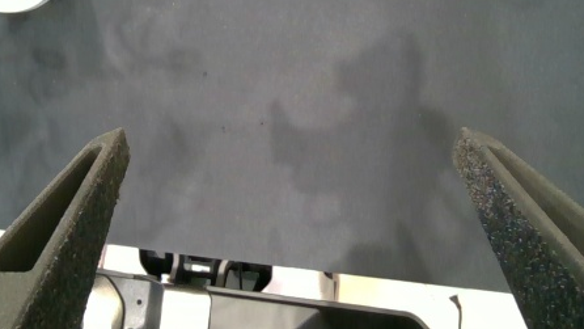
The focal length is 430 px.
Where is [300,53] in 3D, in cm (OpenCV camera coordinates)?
(0.5, -8.1, 31.0)

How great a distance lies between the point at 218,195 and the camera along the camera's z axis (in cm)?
35.0

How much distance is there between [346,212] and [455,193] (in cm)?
7.9

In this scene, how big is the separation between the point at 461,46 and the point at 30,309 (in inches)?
11.53

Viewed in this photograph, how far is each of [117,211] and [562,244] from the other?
0.353 m

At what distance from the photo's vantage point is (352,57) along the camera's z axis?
1.001ft

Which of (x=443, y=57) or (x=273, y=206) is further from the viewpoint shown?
(x=273, y=206)

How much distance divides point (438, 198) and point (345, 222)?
0.230 ft

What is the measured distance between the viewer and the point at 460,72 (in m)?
0.297

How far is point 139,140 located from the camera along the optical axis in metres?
0.348

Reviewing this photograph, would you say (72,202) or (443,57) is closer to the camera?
(72,202)

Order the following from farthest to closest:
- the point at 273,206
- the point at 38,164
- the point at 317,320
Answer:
the point at 317,320 > the point at 38,164 > the point at 273,206

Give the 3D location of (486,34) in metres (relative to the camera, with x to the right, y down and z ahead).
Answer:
(0.126, -0.085, 0.289)

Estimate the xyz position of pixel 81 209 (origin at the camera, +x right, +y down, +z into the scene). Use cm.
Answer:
(-4.6, 1.0, 8.9)

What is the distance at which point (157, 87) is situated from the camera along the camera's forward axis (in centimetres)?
33.3

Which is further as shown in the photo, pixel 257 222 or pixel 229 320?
pixel 229 320

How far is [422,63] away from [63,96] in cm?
28.9

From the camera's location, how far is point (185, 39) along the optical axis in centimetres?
32.0

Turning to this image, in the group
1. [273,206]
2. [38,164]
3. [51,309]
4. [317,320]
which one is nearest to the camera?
[51,309]

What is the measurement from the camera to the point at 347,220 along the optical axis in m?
0.338

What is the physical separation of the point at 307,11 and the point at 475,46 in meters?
0.115

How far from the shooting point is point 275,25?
0.307 metres

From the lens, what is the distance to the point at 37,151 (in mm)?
367
